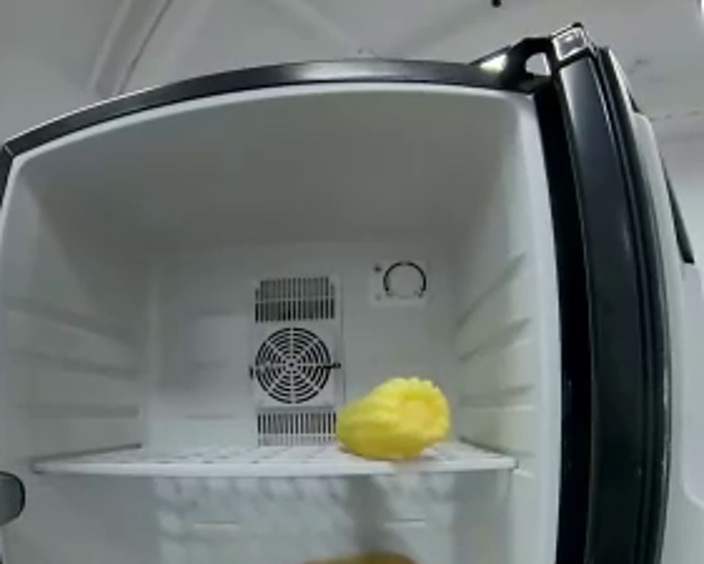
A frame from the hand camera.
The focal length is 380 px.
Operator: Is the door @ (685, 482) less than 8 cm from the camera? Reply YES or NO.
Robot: NO.
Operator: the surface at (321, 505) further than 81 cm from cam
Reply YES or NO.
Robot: NO.
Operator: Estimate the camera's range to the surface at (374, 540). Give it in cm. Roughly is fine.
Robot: 34 cm.
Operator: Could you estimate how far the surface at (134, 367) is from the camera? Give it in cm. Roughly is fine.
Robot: 39 cm.
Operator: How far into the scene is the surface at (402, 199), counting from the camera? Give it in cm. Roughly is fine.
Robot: 37 cm.
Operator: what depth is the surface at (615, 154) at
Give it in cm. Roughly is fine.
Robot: 19 cm.
